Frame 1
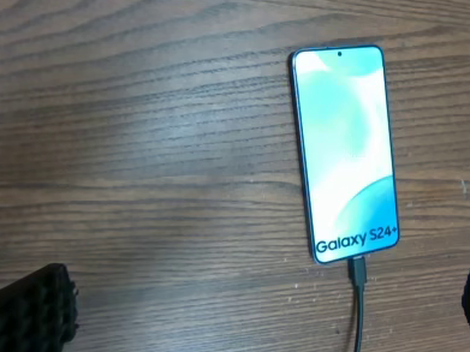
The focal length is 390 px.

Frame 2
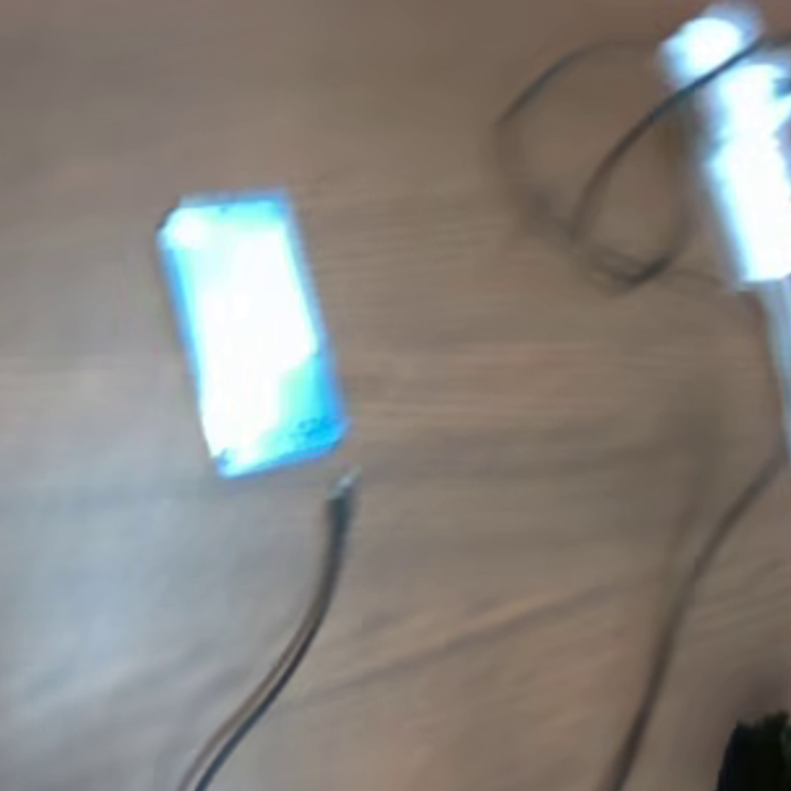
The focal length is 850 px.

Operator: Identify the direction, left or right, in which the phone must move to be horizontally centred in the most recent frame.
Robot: Right
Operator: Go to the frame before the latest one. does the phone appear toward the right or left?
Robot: Right
